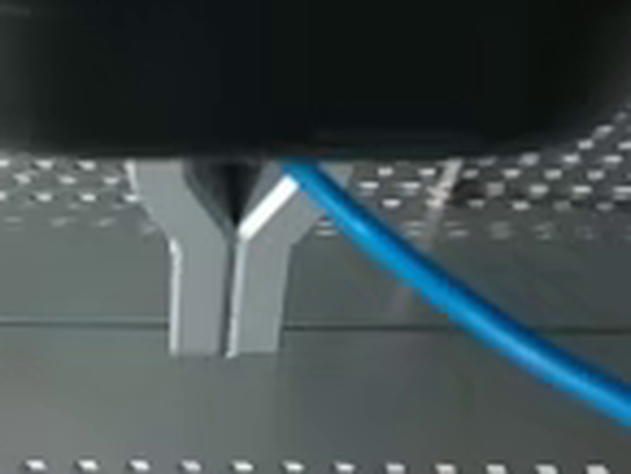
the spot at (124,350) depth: 21.1 inches.
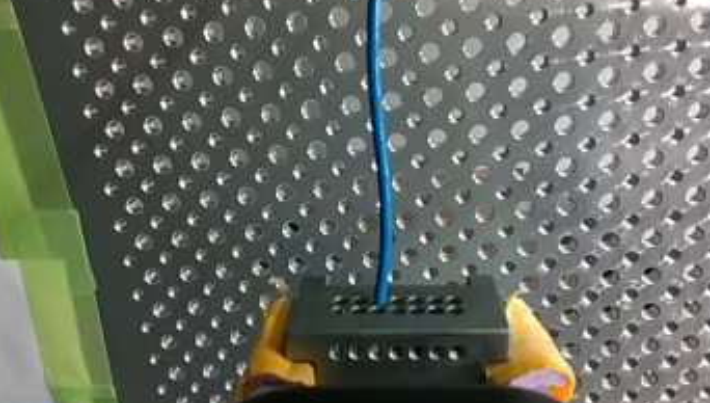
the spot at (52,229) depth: 13.5 inches.
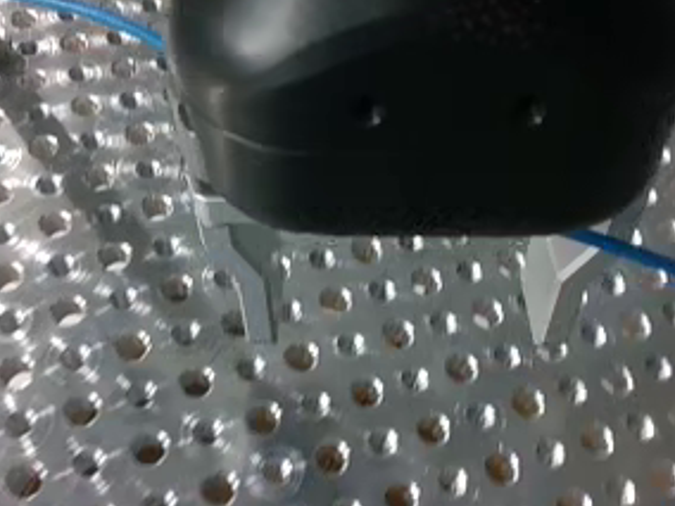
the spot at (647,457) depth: 7.5 inches.
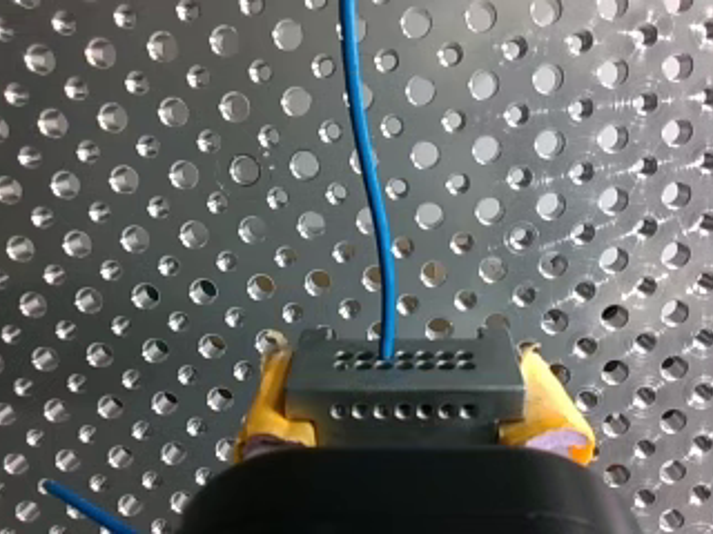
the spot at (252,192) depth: 8.9 inches.
